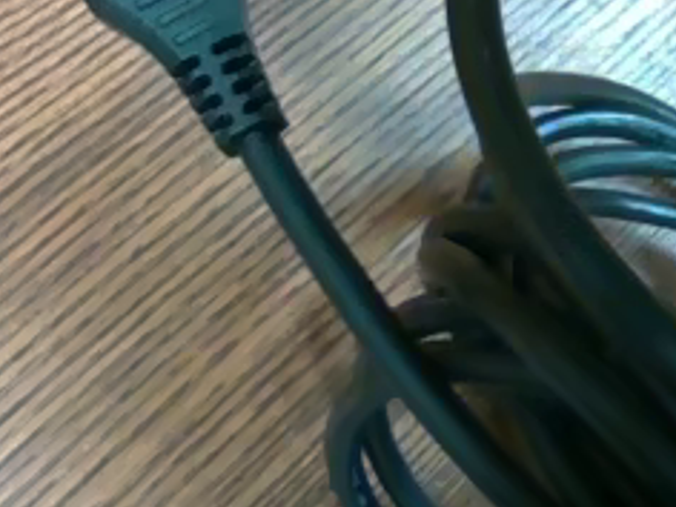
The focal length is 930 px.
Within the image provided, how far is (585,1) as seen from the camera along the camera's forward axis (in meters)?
0.196

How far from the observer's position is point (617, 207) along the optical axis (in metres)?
0.177

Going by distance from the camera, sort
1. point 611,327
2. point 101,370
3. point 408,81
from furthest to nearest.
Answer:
point 408,81
point 101,370
point 611,327

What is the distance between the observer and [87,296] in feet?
0.521

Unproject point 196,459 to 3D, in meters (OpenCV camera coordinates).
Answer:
(-0.023, 0.035, 0.159)

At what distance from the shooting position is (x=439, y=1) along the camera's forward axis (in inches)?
7.35

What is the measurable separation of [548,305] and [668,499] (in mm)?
24

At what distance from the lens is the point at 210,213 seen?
0.167m

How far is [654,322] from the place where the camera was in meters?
0.083

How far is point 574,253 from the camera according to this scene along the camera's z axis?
0.087 meters

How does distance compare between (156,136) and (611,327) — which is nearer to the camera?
(611,327)

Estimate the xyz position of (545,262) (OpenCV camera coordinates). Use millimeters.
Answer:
(20, 1, 89)

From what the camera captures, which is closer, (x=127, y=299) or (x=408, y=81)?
(x=127, y=299)

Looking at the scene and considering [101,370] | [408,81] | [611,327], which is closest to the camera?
[611,327]

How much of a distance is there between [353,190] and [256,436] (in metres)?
0.048

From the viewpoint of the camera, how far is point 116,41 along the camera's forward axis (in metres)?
0.168

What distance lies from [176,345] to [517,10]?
9.6 centimetres

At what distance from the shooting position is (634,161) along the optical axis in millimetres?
166

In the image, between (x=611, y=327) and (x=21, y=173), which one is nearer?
(x=611, y=327)

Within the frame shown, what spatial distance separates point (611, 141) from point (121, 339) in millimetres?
95

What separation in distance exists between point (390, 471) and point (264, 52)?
3.09 inches

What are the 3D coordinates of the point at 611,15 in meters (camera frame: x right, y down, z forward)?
(0.059, -0.051, 0.198)

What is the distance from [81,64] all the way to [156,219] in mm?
28
